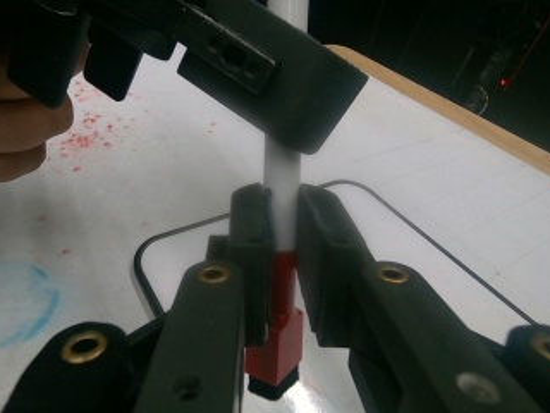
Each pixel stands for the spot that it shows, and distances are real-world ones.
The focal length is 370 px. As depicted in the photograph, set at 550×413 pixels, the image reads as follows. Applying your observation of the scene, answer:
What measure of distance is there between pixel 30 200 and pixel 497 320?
9.86 inches

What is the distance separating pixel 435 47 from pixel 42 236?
1651 mm

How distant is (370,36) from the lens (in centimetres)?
155.3

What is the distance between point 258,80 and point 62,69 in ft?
0.181

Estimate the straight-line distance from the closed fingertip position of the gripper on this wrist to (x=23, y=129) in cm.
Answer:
9.2

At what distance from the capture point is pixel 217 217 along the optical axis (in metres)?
0.209

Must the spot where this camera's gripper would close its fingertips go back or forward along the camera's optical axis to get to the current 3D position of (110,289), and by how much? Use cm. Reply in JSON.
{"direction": "forward", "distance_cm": 5.2}

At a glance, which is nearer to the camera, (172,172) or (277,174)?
(277,174)

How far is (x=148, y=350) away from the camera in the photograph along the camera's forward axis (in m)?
0.066

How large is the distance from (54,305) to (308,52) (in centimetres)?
14.6

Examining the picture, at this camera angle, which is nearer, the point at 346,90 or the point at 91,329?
the point at 91,329

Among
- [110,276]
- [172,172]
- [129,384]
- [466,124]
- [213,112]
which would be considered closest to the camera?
[129,384]

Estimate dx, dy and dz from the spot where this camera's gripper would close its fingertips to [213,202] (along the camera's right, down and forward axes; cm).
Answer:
(-3.8, -1.1, 11.0)

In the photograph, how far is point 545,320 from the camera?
19.8 centimetres

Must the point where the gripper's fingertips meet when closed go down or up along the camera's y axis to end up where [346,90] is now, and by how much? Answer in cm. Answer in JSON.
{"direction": "up", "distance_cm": 3.5}

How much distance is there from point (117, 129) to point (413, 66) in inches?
60.92

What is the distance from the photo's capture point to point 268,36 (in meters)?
0.083

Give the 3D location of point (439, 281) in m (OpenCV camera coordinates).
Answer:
(0.086, 0.039, 0.202)

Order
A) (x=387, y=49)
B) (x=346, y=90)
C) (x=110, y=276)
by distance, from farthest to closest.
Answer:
(x=387, y=49) > (x=110, y=276) > (x=346, y=90)

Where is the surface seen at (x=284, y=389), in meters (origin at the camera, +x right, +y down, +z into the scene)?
(0.002, 0.049, 0.099)

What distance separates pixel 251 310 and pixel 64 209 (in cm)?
16.3

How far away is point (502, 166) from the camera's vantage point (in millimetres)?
322

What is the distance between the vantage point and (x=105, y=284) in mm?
166

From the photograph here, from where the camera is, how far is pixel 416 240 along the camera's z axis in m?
0.226

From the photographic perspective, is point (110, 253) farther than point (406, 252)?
No

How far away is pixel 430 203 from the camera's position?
0.261m

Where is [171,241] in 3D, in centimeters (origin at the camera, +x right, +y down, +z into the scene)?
(-5.4, 1.8, 18.8)
